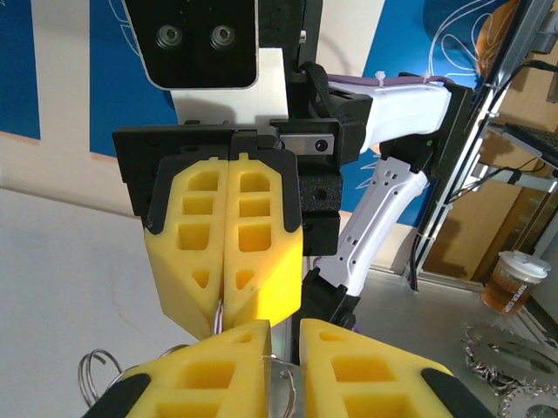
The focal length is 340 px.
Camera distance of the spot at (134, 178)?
Roughly 14.9 centimeters from the viewpoint.
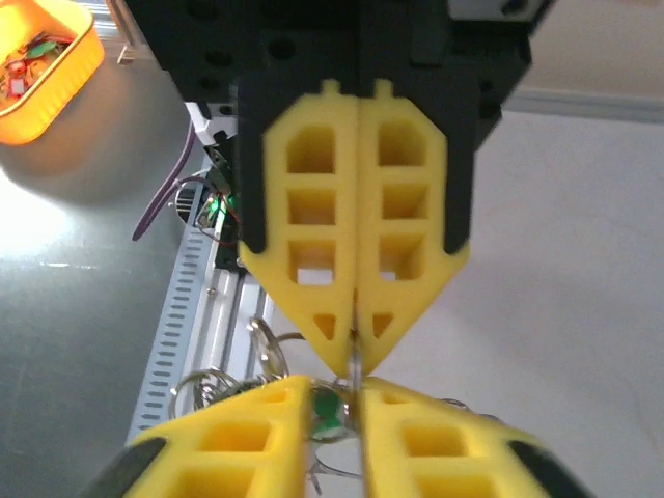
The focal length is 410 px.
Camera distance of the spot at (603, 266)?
Roughly 51.6 centimeters from the viewpoint.
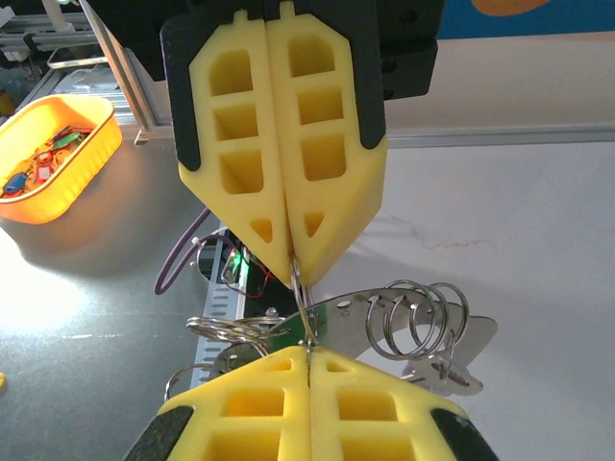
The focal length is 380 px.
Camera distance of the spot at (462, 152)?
Roughly 60.9 centimeters from the viewpoint.
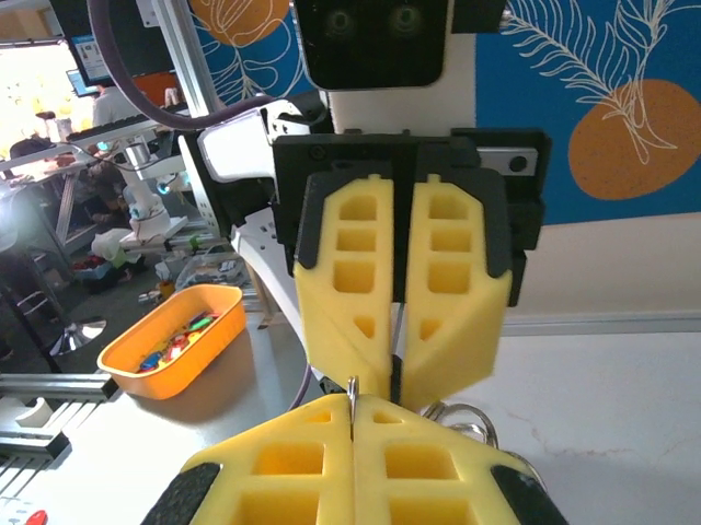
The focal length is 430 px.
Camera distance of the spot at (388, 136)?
Roughly 14.7 centimeters from the viewpoint.
